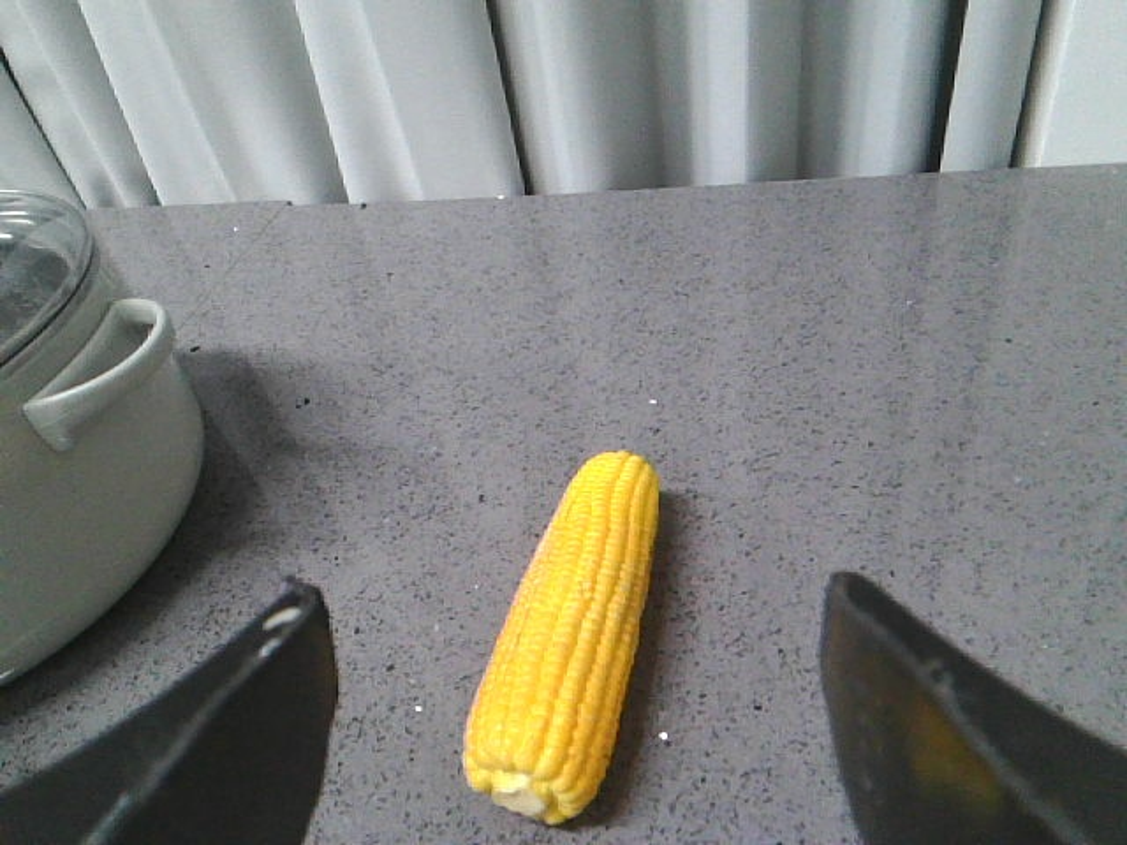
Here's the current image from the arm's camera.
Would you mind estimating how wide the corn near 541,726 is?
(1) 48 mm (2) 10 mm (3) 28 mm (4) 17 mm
(1)
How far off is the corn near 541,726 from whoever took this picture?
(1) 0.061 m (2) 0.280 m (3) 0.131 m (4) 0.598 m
(2)
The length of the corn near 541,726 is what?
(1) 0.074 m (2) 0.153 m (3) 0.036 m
(2)
